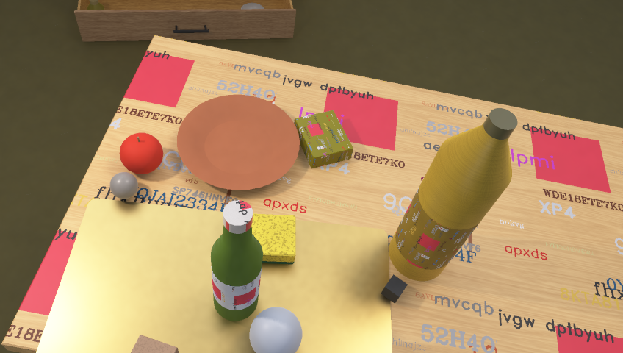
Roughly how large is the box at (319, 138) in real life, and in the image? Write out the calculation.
Actual size ≈ 7.6 cm
Edge pixels: (301, 144), (344, 132)
Size in pixels = sqrt((344 - 301)^2 + (144 - 132)^2) = 45 px
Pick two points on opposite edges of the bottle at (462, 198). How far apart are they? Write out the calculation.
Actual size ≈ 8.6 cm
Edge pixels: (427, 171), (485, 215)
Size in pixels = sqrt((485 - 427)^2 + (215 - 171)^2) = 73 px
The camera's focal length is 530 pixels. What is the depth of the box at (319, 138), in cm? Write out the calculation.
Distance from the camera = focal length * actual size / size in pixels = 530 * 7.6 / 45 = 89.5 cm
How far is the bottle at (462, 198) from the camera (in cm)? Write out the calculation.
Distance from the camera = focal length * actual size / size in pixels = 530 * 8.6 / 73 = 62.4 cm
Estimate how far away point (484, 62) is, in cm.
215.7
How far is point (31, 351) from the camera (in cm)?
66.4
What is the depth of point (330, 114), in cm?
90.1
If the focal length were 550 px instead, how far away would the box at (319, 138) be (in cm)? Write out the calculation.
Distance from the camera = focal length * actual size / size in pixels = 550 * 7.6 / 45 = 92.9 cm
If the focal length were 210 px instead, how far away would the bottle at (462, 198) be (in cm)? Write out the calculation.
Distance from the camera = focal length * actual size / size in pixels = 210 * 8.6 / 73 = 24.7 cm
